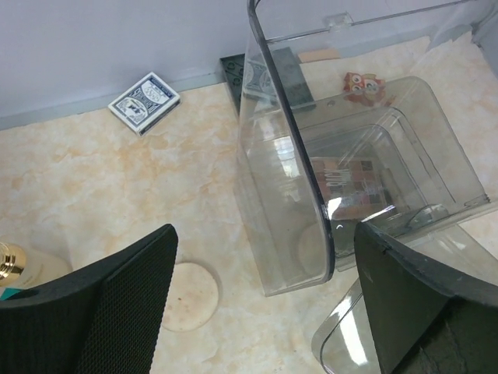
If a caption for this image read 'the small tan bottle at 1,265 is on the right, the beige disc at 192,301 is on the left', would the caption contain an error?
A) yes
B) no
A
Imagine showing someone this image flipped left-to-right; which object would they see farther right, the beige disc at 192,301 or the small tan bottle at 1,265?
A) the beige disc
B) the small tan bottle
B
